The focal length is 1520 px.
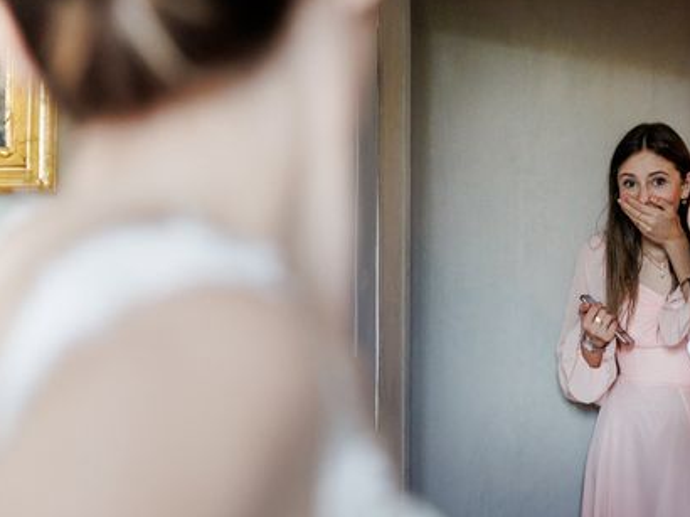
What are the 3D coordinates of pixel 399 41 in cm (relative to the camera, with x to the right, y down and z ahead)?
(13, -50, 353)

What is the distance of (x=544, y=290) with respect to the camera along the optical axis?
4.74 m

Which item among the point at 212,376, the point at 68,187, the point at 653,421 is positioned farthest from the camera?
the point at 653,421

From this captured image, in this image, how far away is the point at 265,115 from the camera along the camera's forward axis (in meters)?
0.38

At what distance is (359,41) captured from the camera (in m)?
0.40

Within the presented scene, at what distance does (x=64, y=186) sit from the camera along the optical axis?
371 mm

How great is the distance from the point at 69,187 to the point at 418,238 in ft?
13.9

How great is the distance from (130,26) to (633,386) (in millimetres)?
4239

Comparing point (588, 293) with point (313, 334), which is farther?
point (588, 293)

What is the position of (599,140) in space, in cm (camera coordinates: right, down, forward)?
(80, -37, 473)

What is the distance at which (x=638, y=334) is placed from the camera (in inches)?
177

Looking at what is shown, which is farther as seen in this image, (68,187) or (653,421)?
(653,421)

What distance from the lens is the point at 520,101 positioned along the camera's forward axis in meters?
4.73

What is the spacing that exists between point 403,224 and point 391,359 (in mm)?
320

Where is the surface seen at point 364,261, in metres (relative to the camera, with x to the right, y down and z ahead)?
(0.04, 0.01, 3.39)

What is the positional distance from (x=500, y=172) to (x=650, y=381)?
0.80 m

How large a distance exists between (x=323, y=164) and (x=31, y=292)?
0.09m

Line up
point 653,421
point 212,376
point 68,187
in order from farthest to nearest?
point 653,421, point 68,187, point 212,376

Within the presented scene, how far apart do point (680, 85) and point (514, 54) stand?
0.53 m

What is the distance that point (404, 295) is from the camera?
12.0 ft

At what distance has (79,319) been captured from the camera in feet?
1.09

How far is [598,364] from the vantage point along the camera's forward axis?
14.8 feet

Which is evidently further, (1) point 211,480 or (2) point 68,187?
(2) point 68,187
